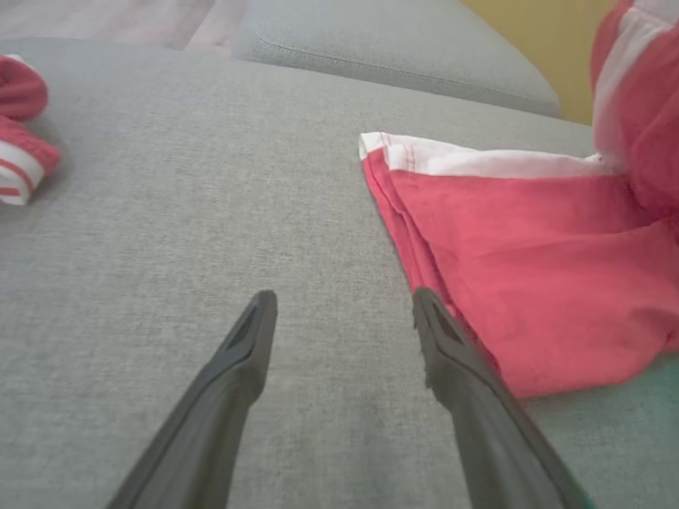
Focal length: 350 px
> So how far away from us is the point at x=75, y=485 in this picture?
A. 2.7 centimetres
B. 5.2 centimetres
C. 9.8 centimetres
C
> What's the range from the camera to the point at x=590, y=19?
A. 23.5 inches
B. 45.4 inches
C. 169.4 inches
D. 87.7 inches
A
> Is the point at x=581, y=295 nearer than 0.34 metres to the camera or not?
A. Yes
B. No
A
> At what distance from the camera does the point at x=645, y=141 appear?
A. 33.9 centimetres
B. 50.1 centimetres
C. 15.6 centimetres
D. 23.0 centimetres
C
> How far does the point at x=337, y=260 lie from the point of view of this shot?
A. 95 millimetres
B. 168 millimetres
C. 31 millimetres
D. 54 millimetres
B
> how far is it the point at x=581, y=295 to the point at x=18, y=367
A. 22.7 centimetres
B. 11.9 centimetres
A
